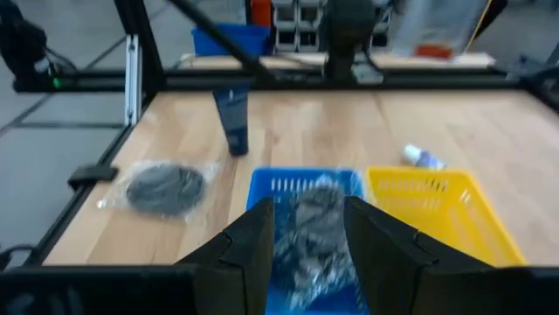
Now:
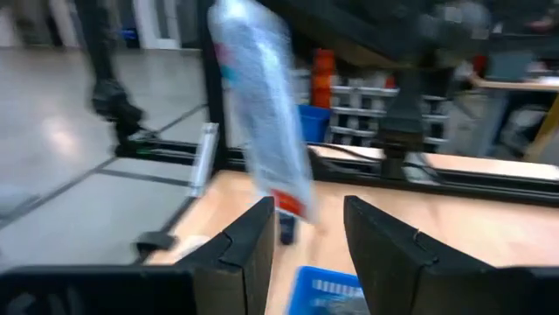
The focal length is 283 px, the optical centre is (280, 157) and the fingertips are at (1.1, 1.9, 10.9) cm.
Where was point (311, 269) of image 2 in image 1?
[267, 169]
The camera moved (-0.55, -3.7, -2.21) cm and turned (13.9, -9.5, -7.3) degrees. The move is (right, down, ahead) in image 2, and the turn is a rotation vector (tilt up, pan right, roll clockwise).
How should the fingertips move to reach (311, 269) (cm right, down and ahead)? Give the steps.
Same point in image 1: (267, 169)
Lens distortion: small
Corrected for the turn = (267, 169) rotated by (-13.9, 9.5, 7.3) degrees = (309, 241)
Disparity in y = 241 − 269 = -28 px
Pixels from centre = 241 − 157 = 84 px
Depth = (focal length × move down − pixels from centre × move ahead) ÷ disparity = (283 × (-3.7) − 84 × (-2.21)) ÷ (-28) = (-1047.1 − (-185.64)) ÷ (-28) = -861.46 ÷ (-28) = 30.8 cm
Right of the camera = (x − centre x) × depth ÷ focal length = (311 − 280) × 30.8 ÷ 283 = 3.4 cm
Down from the camera = (y − centre y) × depth ÷ focal length = (269 − 157) × 30.8 ÷ 283 = 12.2 cm
From the fingertips = (right, down, depth) − fingertips = (3.4, 12.2, 30.8) − (1.1, 1.9, 10.9) = (2.3, 10.3, 19.9) cm
Is that point where the fingertips would close? no
